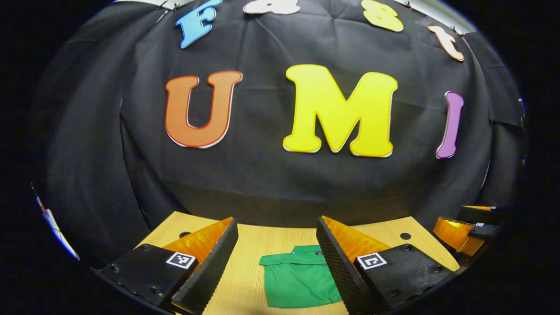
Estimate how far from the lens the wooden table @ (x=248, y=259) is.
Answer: Roughly 383 millimeters.
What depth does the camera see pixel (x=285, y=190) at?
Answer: Roughly 447 millimeters.
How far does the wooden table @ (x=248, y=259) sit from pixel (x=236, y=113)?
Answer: Roughly 507 millimeters.
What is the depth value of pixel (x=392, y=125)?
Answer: Roughly 373 millimeters.
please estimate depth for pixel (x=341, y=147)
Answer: Roughly 400 millimeters.
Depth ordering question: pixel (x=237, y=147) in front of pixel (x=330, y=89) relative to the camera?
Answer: No.
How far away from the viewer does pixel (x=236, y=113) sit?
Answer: Roughly 386 millimeters.
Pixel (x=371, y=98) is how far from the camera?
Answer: Roughly 345 millimeters.
